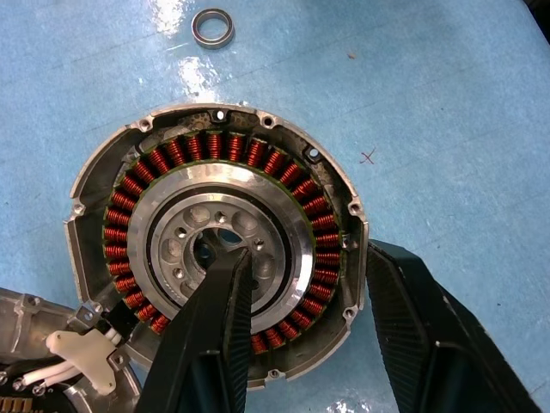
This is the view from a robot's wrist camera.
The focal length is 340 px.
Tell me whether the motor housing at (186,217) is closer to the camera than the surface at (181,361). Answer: Nope
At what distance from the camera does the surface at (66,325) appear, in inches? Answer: That's 3.8 in.
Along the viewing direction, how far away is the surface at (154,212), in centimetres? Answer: Around 10.3 cm.
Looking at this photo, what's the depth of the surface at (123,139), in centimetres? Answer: I'd say 10.5 cm.
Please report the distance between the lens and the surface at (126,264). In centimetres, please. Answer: 10.9 cm from the camera.
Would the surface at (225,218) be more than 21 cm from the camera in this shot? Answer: Nope
